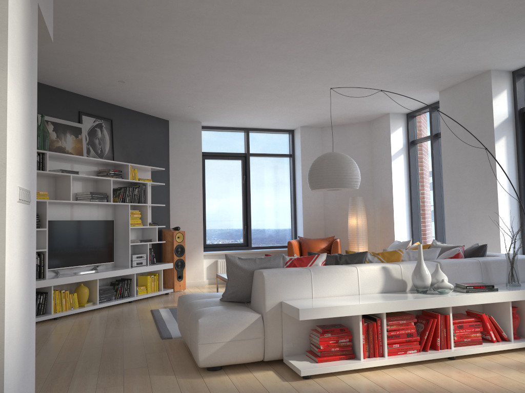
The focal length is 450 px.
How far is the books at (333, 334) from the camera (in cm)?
345.4
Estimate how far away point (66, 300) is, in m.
5.665
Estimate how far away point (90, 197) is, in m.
6.311
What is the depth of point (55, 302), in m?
5.527
